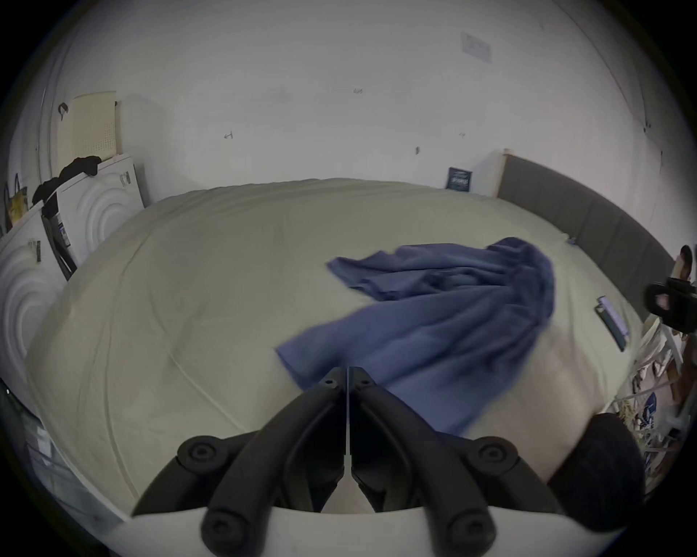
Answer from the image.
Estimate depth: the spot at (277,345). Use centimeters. Around 22.0 cm
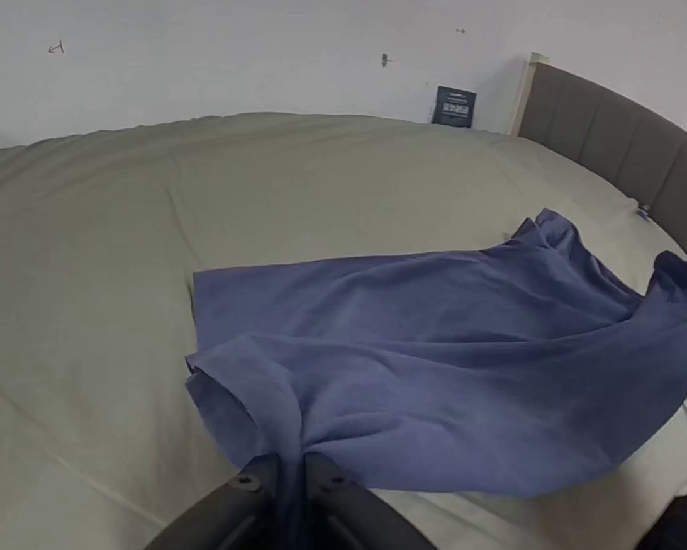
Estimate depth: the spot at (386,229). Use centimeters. Around 49.9 cm
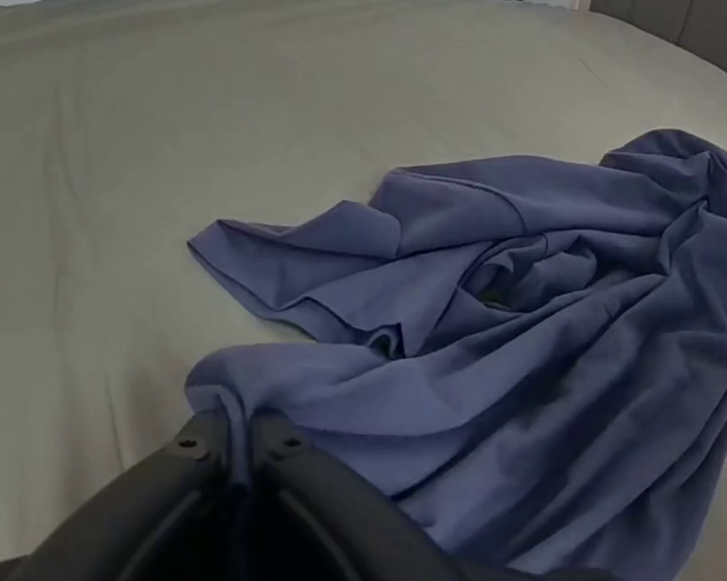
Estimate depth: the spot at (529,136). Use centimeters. Around 43.5 cm
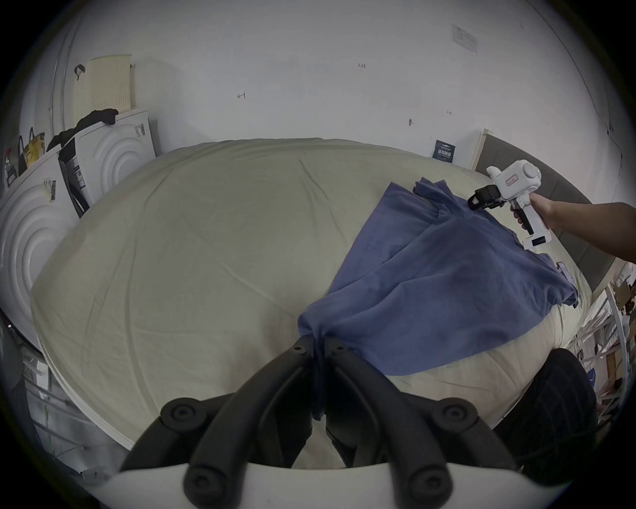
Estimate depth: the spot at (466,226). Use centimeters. Around 27.6 cm
